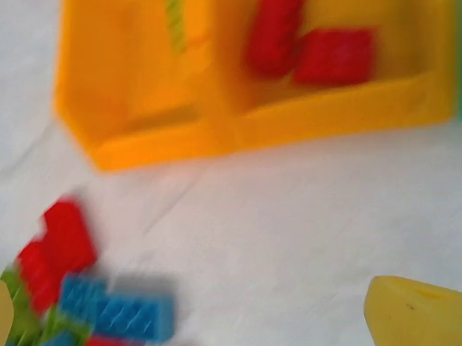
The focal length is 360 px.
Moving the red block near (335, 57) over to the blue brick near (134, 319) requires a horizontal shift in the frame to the left.
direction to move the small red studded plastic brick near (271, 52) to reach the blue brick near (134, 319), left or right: left
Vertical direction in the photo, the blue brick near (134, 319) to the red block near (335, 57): up.
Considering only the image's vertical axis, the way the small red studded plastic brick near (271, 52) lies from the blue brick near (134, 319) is up.
